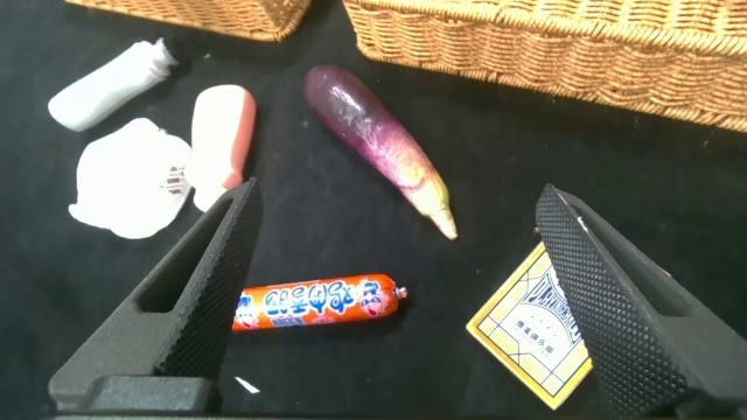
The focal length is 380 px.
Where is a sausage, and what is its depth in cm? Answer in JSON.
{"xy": [315, 305], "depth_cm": 24.3}
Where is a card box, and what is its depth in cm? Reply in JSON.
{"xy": [531, 327], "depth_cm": 20.6}
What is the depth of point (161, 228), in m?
0.34
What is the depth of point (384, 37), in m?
0.29
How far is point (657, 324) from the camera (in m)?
0.07
